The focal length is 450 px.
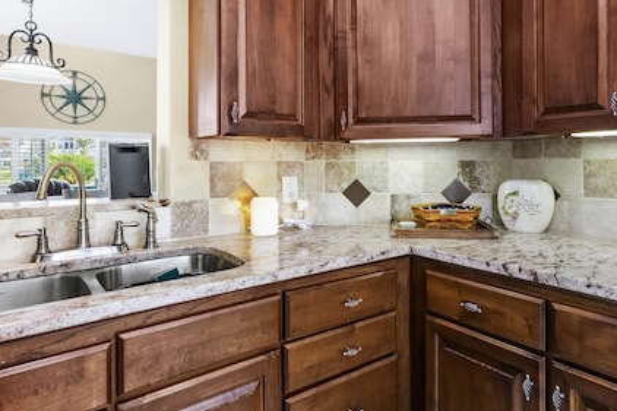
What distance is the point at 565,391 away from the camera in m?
1.16

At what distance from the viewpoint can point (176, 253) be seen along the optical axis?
5.42 feet

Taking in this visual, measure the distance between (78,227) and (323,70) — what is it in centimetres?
106

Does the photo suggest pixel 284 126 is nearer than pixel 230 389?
No

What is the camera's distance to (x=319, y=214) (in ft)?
7.16

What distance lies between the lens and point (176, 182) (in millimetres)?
1787

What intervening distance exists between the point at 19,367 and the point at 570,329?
4.14ft

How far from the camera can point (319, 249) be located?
1.57m

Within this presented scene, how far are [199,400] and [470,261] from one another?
86cm

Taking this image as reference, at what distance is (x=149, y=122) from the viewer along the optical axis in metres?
6.78

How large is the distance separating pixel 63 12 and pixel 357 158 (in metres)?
3.45

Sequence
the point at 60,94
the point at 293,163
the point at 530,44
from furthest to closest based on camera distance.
the point at 60,94 > the point at 293,163 > the point at 530,44

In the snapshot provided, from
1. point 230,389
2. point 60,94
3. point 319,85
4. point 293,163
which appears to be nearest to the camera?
point 230,389

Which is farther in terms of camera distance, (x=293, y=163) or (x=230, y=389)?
(x=293, y=163)

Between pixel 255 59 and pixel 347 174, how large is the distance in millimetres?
773

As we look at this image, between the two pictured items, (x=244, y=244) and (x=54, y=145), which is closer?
(x=244, y=244)

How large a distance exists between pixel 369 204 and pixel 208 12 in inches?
43.6

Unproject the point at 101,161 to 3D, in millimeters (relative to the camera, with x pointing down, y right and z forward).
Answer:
(-633, -2859, 6402)

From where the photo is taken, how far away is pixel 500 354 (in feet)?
4.30

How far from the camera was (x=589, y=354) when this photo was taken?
1.11m

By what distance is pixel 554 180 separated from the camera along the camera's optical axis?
1.82 metres

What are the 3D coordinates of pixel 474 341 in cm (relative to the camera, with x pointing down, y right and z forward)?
(42, 52, 139)

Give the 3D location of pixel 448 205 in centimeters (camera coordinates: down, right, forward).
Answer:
(0, 64, 200)
